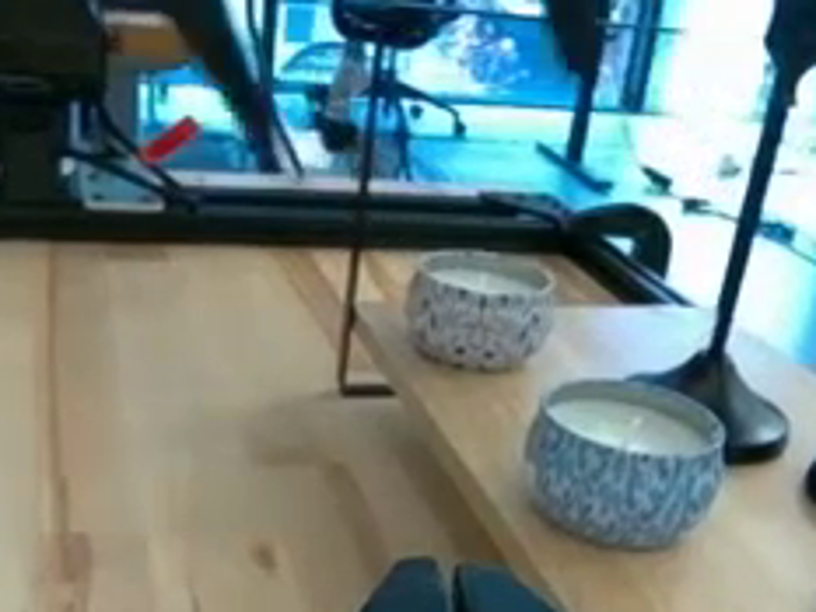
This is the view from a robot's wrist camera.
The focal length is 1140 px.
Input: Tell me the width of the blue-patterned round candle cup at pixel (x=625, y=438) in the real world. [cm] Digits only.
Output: 5.8
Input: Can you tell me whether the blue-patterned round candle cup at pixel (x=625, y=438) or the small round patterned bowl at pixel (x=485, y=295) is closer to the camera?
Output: blue-patterned round candle cup
